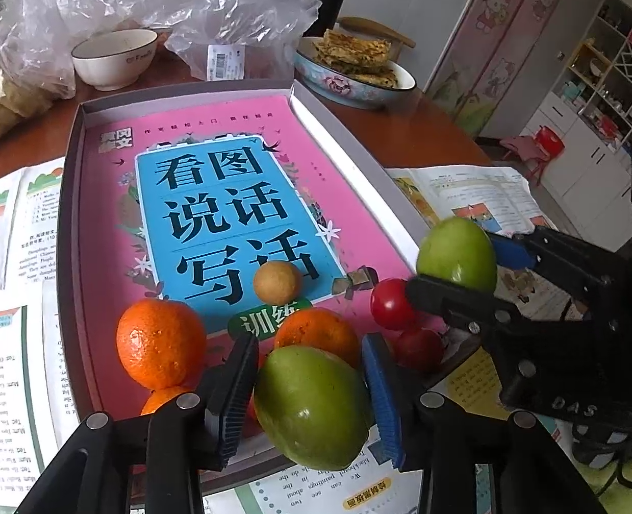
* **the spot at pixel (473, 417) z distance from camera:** 7.1cm
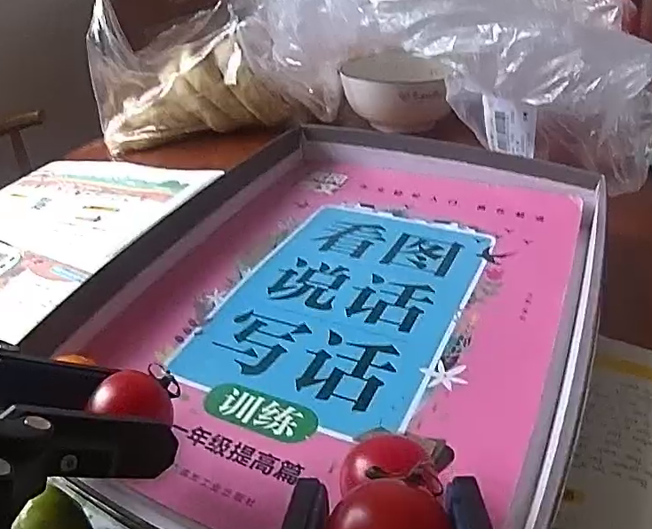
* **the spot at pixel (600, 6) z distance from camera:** 41.4cm
